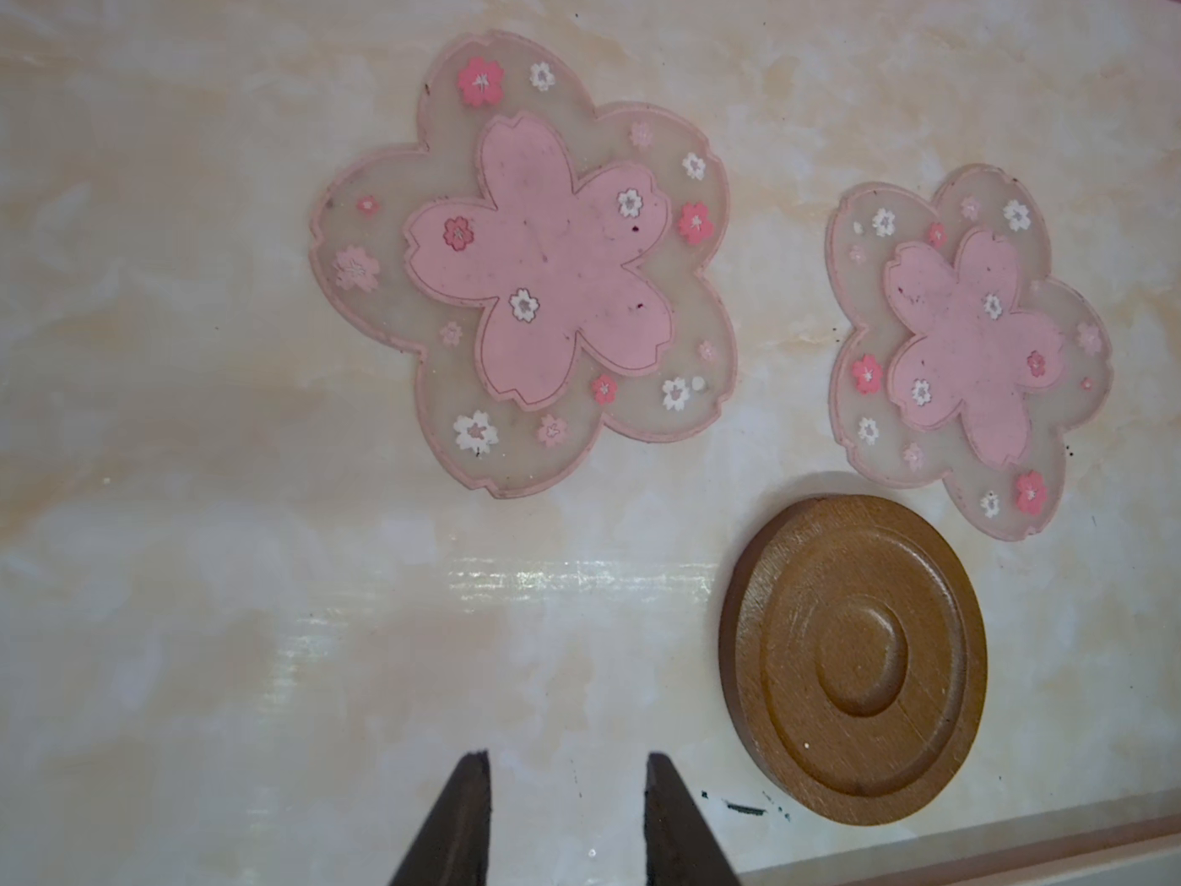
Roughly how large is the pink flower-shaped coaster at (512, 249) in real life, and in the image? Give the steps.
Actual size: about 14.7 cm
Opposite edges: (425, 84), (669, 440)
Size in the image = sqrt((669 - 425)^2 + (440 - 84)^2) = 432 px
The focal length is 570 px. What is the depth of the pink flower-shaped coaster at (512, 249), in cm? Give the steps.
Depth = focal length * actual size / size in the image = 570 * 14.7 / 432 = 19.4 cm
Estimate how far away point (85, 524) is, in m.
0.162
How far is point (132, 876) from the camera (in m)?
0.156
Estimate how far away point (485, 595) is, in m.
0.186
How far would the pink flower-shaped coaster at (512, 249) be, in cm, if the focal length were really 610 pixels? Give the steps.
Depth = focal length * actual size / size in the image = 610 * 14.7 / 432 = 20.8 cm
